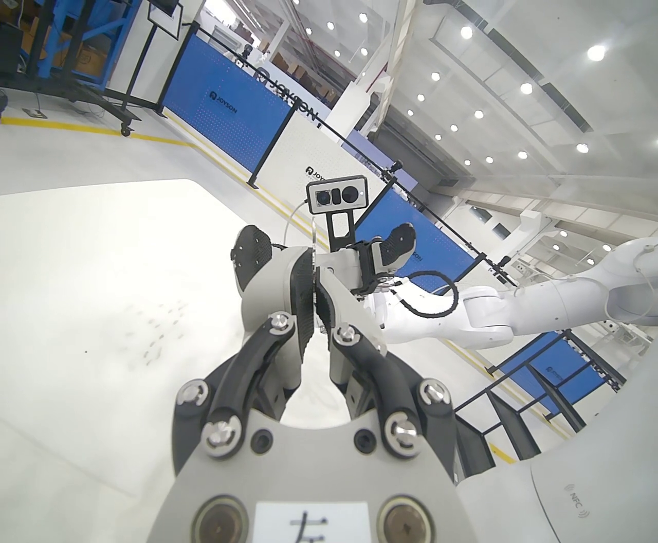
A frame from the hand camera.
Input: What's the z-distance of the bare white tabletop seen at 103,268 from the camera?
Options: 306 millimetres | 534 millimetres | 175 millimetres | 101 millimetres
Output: 306 millimetres
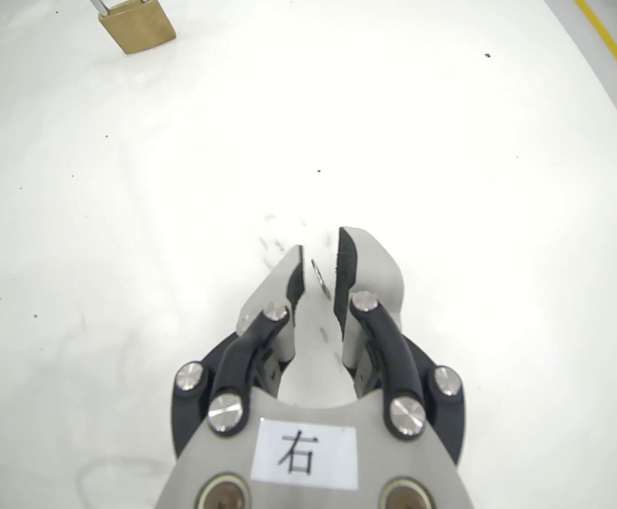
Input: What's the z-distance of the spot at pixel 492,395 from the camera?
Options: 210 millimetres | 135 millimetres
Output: 135 millimetres
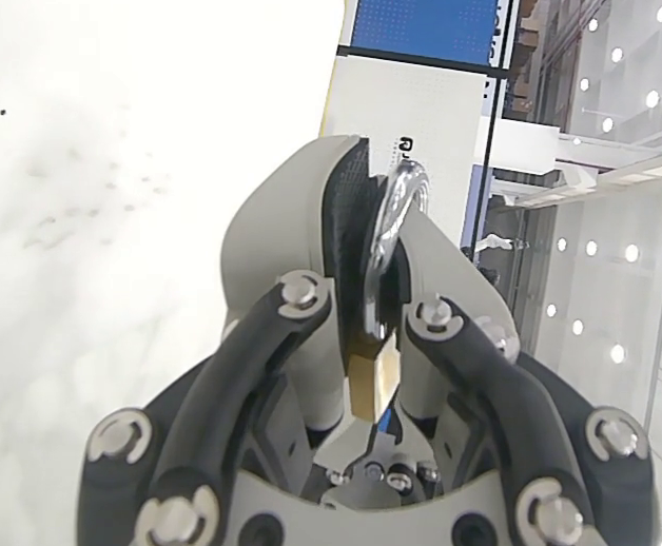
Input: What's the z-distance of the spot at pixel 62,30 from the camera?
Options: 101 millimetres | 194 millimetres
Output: 194 millimetres
